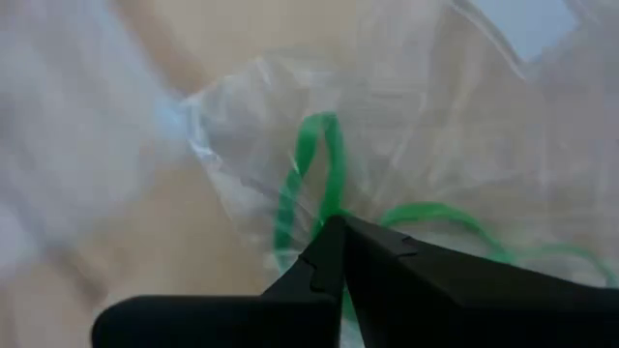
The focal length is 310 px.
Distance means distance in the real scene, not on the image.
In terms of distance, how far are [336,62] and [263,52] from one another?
0.087 feet

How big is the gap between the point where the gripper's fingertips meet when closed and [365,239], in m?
0.03

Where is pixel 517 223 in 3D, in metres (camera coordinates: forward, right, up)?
(0.114, 0.076, -0.018)

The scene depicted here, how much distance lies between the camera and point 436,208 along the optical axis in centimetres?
11.5

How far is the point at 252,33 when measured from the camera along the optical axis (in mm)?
113

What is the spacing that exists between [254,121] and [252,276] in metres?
0.06

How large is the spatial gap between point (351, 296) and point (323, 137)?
0.06 m

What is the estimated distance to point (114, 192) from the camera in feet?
0.36

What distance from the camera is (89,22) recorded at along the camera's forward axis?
0.375 ft

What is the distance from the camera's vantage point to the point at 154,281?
4.31 inches

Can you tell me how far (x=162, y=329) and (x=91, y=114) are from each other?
0.350 feet

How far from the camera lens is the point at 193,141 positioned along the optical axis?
0.370 feet

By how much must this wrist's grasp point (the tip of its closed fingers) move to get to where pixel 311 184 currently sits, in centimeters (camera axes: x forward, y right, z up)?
(0.8, -1.0, 1.5)

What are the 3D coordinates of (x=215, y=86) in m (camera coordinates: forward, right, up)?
(0.113, -0.035, 0.032)

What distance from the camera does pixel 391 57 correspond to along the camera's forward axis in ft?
0.38

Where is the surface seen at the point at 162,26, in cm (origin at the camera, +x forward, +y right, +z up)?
(11.4, -5.5, 5.5)

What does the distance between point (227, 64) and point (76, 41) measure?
57 millimetres

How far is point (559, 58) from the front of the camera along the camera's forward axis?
109 mm

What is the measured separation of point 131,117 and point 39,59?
1.62 inches

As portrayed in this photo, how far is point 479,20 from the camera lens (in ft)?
0.36

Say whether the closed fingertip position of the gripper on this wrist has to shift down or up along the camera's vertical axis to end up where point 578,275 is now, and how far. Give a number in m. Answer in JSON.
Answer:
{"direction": "down", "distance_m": 0.018}

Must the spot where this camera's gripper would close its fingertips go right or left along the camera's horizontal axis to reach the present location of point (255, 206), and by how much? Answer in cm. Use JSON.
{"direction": "left", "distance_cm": 3.1}
